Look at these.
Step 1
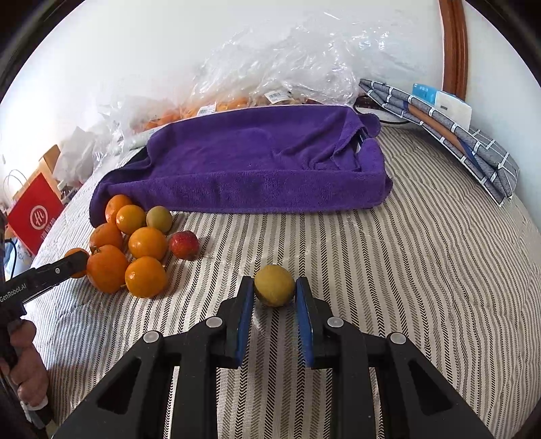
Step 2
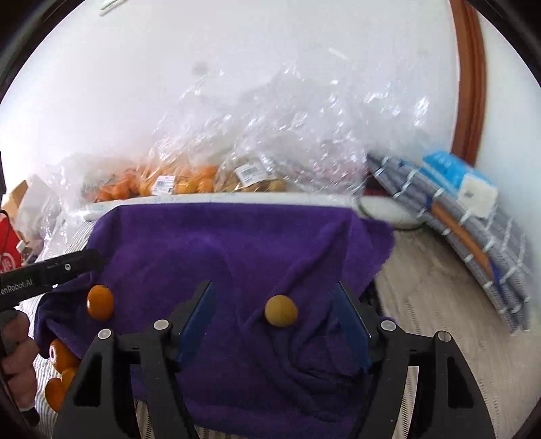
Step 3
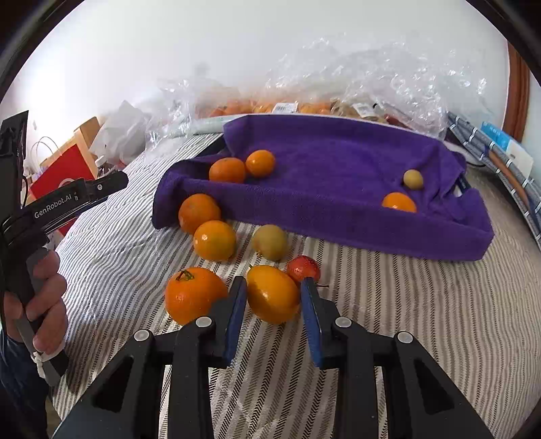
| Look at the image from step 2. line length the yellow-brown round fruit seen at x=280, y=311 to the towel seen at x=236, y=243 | 9.8 cm |
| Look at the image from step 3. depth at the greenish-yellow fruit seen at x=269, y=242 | 15.0 cm |
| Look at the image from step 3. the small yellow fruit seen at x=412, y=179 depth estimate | 18.5 cm |
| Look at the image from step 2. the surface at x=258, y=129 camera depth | 29.5 cm |
